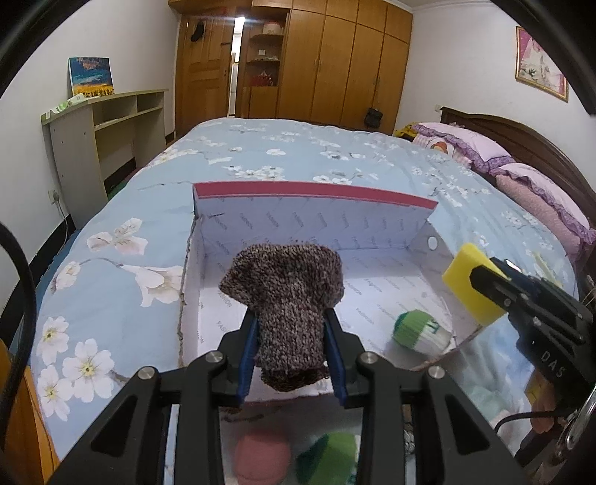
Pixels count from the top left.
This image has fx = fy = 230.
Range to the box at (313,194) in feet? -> Close to 0.7 ft.
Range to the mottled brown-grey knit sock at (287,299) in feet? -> Close to 0.3 ft.
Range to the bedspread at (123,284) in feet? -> Close to 0.6 ft.
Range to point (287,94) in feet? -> Close to 7.5 ft.
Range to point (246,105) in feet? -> Close to 8.2 ft.
